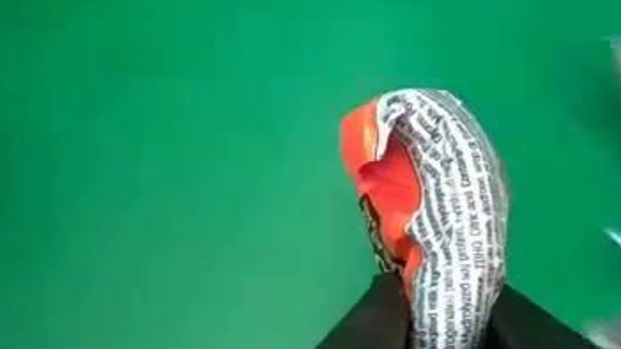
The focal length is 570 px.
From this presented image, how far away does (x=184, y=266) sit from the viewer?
19.2 centimetres

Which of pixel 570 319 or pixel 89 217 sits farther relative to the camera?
pixel 89 217

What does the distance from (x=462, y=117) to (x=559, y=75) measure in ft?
0.562

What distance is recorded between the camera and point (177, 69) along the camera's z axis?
0.242 m

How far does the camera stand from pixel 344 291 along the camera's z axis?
0.187 meters

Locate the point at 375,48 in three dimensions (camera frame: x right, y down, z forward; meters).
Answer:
(0.029, -0.054, 0.249)

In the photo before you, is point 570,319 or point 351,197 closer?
point 570,319

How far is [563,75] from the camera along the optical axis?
0.241m

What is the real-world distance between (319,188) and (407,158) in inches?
4.50

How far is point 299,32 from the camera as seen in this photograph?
254 millimetres

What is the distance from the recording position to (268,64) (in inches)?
9.60

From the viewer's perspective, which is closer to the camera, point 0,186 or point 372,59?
point 0,186

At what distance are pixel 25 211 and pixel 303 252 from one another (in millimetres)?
97

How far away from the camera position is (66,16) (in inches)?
10.20

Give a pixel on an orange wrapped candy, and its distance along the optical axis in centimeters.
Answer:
[430, 241], 8.9 centimeters

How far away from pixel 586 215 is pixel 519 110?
52 millimetres

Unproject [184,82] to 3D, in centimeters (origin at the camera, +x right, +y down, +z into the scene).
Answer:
(-5.0, -3.7, 23.8)

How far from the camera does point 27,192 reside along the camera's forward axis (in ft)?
0.687
